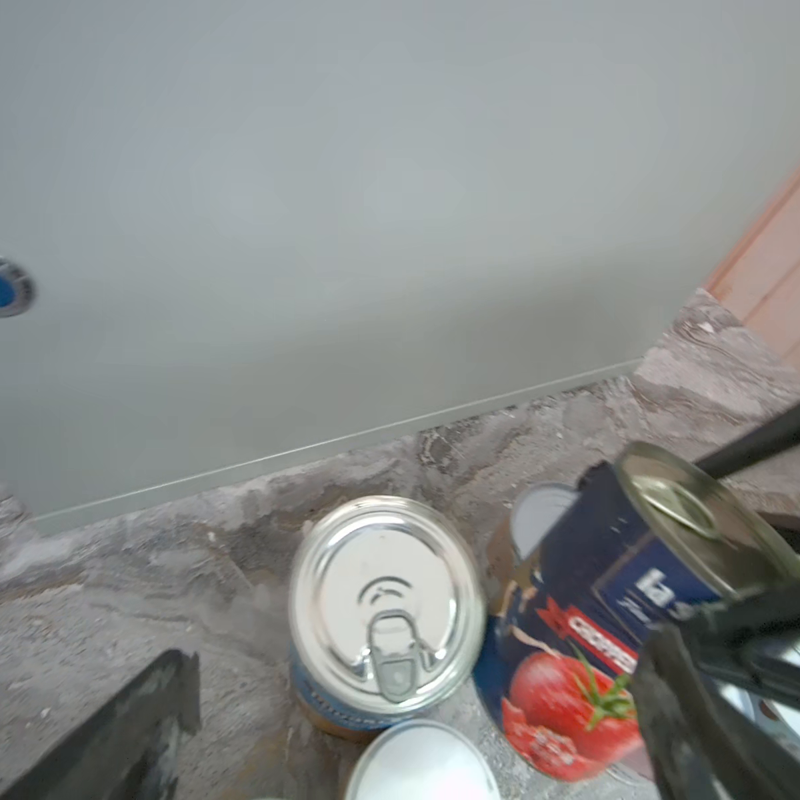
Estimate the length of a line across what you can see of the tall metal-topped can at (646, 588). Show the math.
Physical size ≈ 12.0 cm
Endpoints: (518, 751), (726, 488)
Size in the image = √((726 − 518)² + (751 − 488)²) = 335 px
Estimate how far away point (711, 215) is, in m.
0.33
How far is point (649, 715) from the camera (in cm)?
8.8
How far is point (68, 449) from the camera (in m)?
0.24
